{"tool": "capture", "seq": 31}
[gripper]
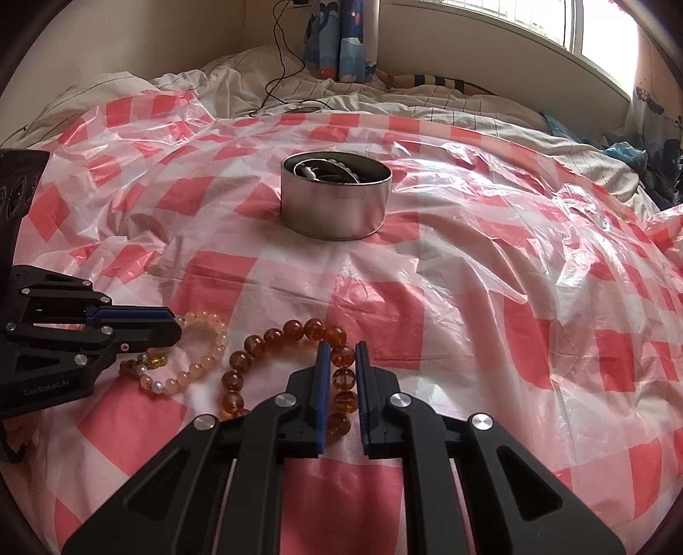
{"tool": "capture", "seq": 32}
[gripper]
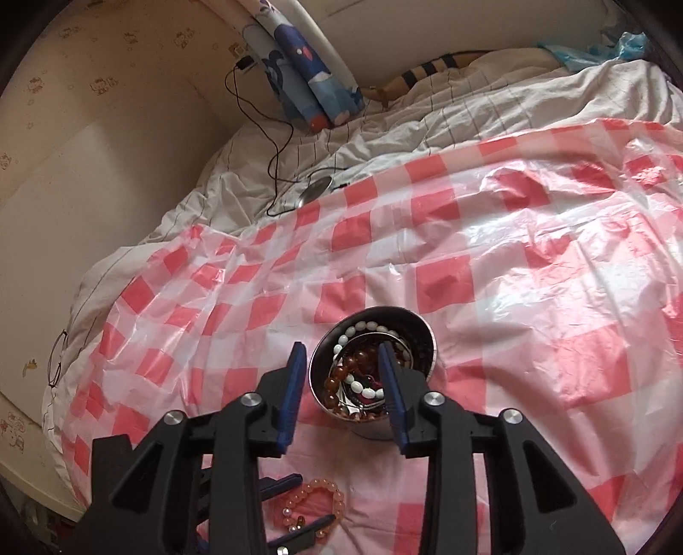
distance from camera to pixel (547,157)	231 millimetres
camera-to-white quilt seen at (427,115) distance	493 millimetres
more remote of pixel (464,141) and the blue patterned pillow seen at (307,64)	the blue patterned pillow seen at (307,64)
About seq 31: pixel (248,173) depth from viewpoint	261 millimetres
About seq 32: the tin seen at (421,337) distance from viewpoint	183 millimetres
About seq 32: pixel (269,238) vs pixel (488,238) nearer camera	pixel (488,238)
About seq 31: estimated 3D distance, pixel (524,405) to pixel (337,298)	120 millimetres
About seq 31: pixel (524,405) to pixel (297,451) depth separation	28 millimetres
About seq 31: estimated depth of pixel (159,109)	331 millimetres
